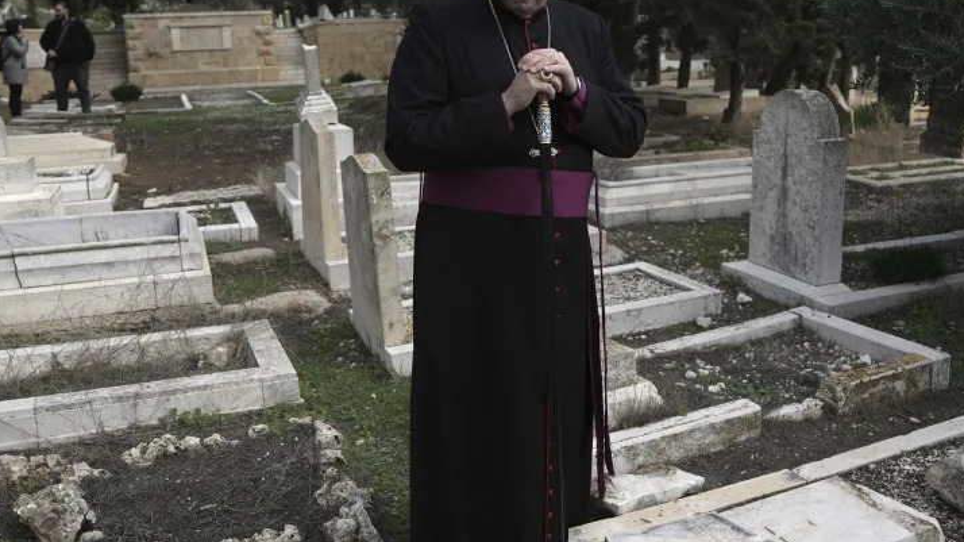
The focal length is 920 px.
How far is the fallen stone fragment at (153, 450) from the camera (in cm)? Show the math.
Endpoints: (124, 463), (177, 437)
True size ~ 26.5 cm
Size in pixels = sqrt((177 - 124)**2 + (463 - 437)**2) = 59 px
Depth = focal length * true size / size in pixels = 920 * 26.5 / 59 = 413.2 cm
